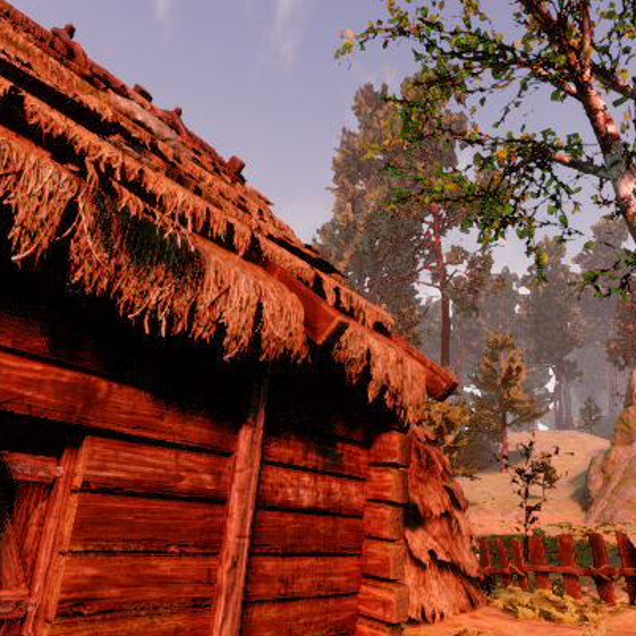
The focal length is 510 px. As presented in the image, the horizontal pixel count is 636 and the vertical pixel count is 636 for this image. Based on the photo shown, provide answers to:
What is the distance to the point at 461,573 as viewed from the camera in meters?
6.99

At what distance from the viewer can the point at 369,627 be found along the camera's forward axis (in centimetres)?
463

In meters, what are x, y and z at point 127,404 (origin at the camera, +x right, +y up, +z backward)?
(-1.27, -0.58, -3.19)

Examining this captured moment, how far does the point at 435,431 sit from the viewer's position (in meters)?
37.7

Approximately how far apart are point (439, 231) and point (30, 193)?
3017 inches

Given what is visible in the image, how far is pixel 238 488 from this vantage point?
147 inches

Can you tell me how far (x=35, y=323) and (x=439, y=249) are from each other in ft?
247

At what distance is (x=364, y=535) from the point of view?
16.4 feet

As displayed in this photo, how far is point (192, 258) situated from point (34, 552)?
81.4 inches

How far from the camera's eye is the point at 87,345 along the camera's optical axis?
308 centimetres

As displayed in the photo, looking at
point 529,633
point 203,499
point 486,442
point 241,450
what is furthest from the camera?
point 486,442

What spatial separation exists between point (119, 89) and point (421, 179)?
6871mm

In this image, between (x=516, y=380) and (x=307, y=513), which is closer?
(x=307, y=513)

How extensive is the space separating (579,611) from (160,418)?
896 centimetres

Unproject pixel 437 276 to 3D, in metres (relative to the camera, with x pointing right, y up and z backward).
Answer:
(17.14, 5.69, -78.02)

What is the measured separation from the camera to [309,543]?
4.38 m

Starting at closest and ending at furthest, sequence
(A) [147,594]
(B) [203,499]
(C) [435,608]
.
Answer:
(A) [147,594] < (B) [203,499] < (C) [435,608]

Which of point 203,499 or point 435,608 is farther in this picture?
point 435,608

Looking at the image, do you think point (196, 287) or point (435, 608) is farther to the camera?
point (435, 608)

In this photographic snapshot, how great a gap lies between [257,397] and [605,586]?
30.1 feet

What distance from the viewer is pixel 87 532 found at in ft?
9.37

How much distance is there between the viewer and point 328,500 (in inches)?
184

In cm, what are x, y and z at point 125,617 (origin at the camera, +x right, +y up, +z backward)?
(-124, -194, -297)
